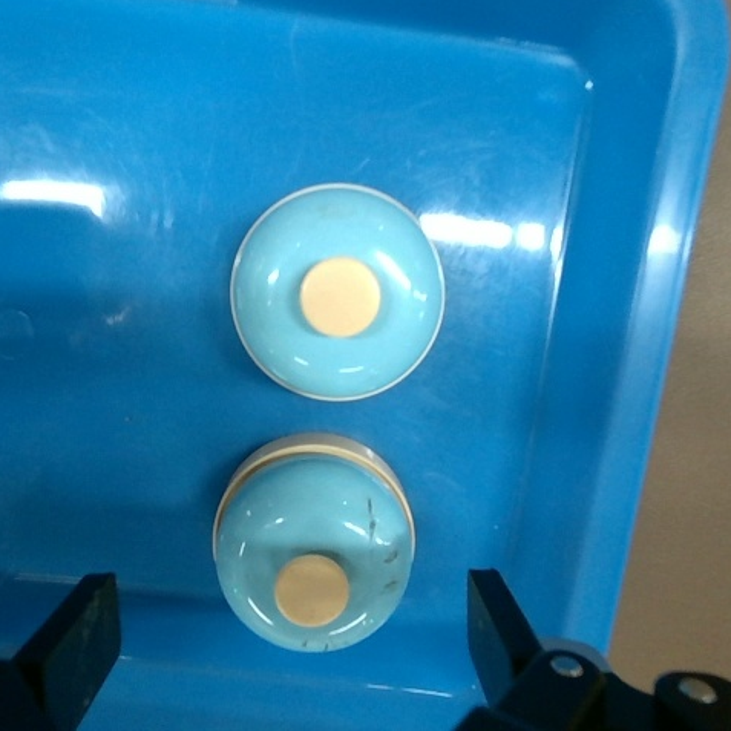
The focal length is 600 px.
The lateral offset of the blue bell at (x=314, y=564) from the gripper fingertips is 0.6 centimetres to the right.
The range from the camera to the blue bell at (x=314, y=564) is 15.7 centimetres.
